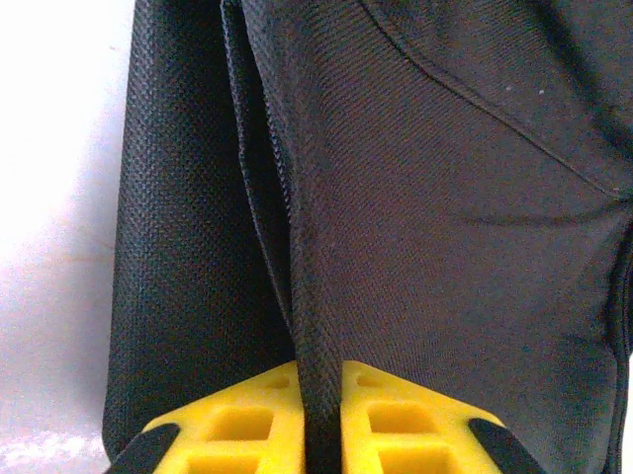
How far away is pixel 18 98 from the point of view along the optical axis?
0.078 metres

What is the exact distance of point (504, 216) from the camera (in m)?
0.169

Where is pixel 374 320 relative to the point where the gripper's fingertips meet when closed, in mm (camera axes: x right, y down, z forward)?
(17, -6, 37)

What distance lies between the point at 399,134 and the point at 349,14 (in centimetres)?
3.9

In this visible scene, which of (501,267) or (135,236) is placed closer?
(135,236)

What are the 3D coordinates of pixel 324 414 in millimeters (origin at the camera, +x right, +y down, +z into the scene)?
(1, 34, 73)

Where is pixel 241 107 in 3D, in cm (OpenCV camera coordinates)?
(-1.6, -2.7, 8.3)

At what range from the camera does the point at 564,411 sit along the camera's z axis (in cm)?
22.0

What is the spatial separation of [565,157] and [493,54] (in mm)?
77

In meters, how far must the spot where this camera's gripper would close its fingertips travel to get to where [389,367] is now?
0.052

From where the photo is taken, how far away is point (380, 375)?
8.1cm

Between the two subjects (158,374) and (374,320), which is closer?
(158,374)

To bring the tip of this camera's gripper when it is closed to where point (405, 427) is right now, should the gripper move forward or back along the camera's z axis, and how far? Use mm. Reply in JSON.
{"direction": "back", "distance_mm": 21}

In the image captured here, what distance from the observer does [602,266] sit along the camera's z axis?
0.232m

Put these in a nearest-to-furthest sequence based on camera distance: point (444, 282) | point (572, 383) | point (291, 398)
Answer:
point (291, 398) < point (444, 282) < point (572, 383)

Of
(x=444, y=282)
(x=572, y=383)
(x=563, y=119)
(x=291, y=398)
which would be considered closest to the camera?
(x=291, y=398)

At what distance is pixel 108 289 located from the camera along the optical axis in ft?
0.313

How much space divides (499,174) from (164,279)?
139 millimetres

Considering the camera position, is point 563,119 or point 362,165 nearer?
point 362,165

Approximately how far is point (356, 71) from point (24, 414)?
0.392ft

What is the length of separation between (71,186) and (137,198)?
0.016m

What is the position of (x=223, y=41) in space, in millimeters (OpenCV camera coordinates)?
(-21, -42, 84)

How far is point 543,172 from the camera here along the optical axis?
0.182 meters

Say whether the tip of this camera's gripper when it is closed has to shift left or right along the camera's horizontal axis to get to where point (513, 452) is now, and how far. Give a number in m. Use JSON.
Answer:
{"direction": "right", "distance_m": 0.027}

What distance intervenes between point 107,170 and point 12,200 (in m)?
0.019

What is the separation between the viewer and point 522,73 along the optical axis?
158mm

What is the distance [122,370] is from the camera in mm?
89
